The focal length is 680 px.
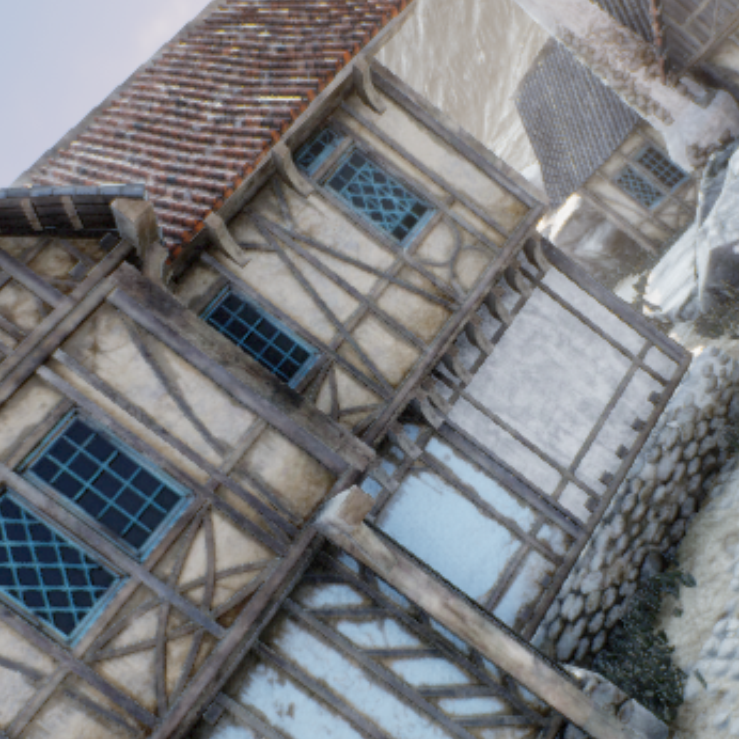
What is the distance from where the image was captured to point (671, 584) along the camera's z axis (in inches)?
320

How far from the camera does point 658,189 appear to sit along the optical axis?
1790 centimetres

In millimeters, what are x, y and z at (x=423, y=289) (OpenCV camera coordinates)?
(673, -961, 8431)

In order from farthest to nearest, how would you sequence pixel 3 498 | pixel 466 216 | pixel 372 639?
pixel 466 216, pixel 372 639, pixel 3 498

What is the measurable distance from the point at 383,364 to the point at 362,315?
2.09 feet

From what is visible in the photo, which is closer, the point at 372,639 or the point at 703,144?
the point at 372,639

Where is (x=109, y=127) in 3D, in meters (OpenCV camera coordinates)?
(-3.70, -3.43, 10.01)

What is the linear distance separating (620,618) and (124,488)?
6014mm

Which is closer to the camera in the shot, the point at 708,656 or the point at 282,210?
the point at 708,656

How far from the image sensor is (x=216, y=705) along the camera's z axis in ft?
19.0

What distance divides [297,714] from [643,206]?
16.7 metres

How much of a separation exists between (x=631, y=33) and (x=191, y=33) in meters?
9.43

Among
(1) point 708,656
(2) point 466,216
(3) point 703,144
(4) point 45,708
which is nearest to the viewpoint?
(4) point 45,708

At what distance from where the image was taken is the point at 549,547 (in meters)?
8.49

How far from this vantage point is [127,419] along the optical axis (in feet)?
20.2

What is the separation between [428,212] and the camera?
28.7 ft

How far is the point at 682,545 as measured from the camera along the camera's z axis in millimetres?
8577

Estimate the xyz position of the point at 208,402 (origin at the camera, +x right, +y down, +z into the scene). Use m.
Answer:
(-1.49, 0.32, 6.35)

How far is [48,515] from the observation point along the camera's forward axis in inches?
228

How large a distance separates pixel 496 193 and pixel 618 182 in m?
11.0

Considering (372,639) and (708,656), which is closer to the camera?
(372,639)

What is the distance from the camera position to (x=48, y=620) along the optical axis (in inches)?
220

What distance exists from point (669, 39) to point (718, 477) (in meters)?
9.84
